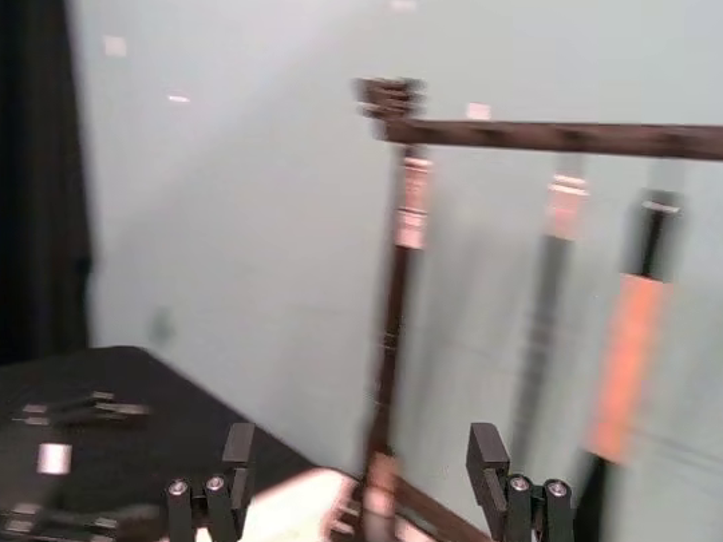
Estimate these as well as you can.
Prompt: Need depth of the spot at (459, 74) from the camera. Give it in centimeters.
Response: 41.3 centimeters

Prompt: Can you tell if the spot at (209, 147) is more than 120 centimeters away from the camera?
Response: nope

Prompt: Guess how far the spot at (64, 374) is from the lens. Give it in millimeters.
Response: 686 millimeters

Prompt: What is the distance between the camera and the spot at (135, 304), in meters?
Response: 0.798 meters

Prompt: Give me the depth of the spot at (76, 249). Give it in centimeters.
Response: 85.3 centimeters

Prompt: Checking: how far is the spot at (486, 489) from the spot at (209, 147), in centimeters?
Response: 57.7 centimeters

